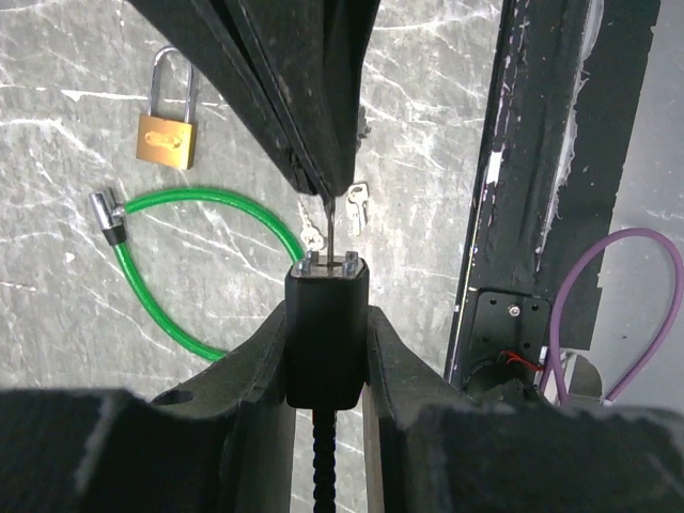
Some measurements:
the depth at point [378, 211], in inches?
About 18.0 inches

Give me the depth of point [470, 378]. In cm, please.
About 45.6 centimeters

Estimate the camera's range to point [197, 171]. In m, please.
About 0.482 meters

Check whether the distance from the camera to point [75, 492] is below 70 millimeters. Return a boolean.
True

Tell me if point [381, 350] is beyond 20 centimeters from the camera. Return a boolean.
False

